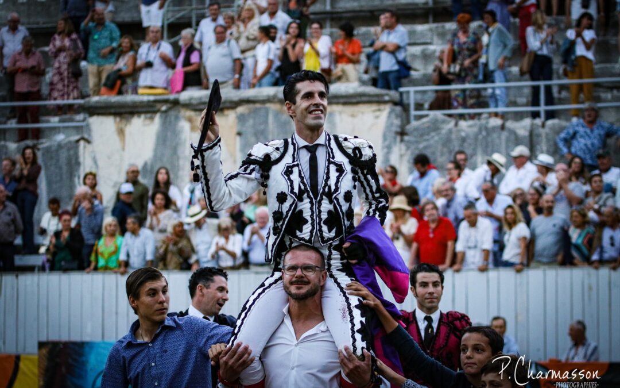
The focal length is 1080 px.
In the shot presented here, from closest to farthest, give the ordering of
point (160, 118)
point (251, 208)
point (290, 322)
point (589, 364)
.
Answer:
point (290, 322) < point (589, 364) < point (251, 208) < point (160, 118)

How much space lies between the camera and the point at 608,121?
608 inches

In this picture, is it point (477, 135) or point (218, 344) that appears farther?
point (477, 135)

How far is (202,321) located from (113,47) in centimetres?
1231

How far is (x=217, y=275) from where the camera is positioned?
795 cm

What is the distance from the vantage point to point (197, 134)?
16.5 meters

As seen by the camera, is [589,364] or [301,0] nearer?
[589,364]

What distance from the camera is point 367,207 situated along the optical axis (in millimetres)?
6598

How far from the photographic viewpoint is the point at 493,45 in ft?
51.1

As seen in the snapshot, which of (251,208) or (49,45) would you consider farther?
(49,45)

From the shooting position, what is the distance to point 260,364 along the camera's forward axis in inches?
243

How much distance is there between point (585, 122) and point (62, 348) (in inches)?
292

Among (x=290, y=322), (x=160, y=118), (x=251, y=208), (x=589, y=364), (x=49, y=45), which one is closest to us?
(x=290, y=322)

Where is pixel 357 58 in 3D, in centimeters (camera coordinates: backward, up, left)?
(-1595, 200, -71)

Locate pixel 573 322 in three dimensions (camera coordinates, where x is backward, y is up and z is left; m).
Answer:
(-12.08, -1.44, -2.95)

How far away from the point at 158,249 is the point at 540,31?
6478mm

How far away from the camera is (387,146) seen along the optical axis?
51.3ft

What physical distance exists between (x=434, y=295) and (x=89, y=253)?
25.5 ft

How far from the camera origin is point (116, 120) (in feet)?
55.8

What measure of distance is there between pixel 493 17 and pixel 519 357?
10102mm

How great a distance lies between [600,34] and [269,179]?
12768 millimetres

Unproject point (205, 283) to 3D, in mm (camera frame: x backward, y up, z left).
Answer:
(-7875, -655, 766)

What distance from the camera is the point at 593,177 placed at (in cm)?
1286
